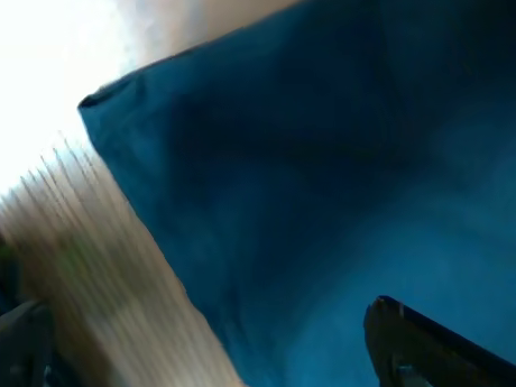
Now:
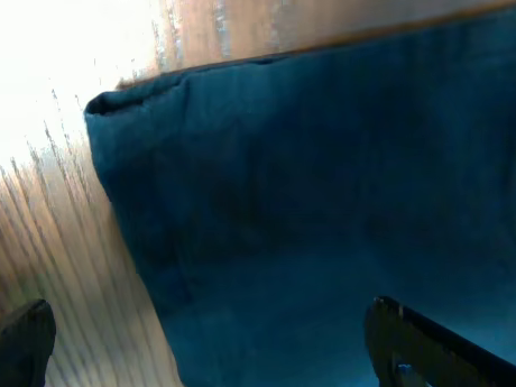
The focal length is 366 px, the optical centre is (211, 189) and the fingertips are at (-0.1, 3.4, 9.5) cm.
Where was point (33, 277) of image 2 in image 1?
[69, 240]
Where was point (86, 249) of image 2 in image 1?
[102, 210]
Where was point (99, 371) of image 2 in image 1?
[130, 308]
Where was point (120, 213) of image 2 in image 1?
[117, 177]
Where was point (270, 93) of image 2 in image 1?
[198, 74]
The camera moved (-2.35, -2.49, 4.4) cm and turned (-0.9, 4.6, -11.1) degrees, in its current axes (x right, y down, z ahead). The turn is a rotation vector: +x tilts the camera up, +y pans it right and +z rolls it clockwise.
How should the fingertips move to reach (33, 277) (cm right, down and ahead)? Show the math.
Match in image 1: (69, 240)
Lens distortion: small
Corrected for the turn = (69, 240) rotated by (0.9, -4.6, 11.1) degrees = (27, 204)
Disparity in y = 204 - 277 = -73 px
Pixels from centre = 204 - 189 = 15 px
Depth = (focal length · move down - pixels from centre · move ahead) / disparity = (366 · (-2.49) - 15 · 4.4) / (-73) = (-911.34 - 66) / (-73) = -977.34 / (-73) = 13.4 cm
Right of the camera = (x - centre x) · depth / focal length = (33 - 211) · 13.4 / 366 = -6.5 cm
Down from the camera = (y - centre y) · depth / focal length = (277 - 189) · 13.4 / 366 = 3.2 cm
From the fingertips = (right, down, depth) - fingertips = (-6.5, 3.2, 13.4) - (-0.1, 3.4, 9.5) = (-6.4, -0.2, 3.9) cm
Would the fingertips close on that exact spot? no
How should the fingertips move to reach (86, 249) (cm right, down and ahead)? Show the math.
Match in image 1: (102, 210)
Lens distortion: small
Corrected for the turn = (102, 210) rotated by (0.9, -4.6, 11.1) degrees = (68, 180)
Disparity in y = 180 - 249 = -69 px
Pixels from centre = 180 - 189 = -9 px
Depth = (focal length · move down - pixels from centre · move ahead) / disparity = (366 · (-2.49) - (-9) · 4.4) / (-69) = (-911.34 - (-39.6)) / (-69) = -871.74 / (-69) = 12.6 cm
Right of the camera = (x - centre x) · depth / focal length = (86 - 211) · 12.6 / 366 = -4.3 cm
Down from the camera = (y - centre y) · depth / focal length = (249 - 189) · 12.6 / 366 = 2.1 cm
From the fingertips = (right, down, depth) - fingertips = (-4.3, 2.1, 12.6) - (-0.1, 3.4, 9.5) = (-4.2, -1.3, 3.1) cm
Would the fingertips close on that exact spot? no
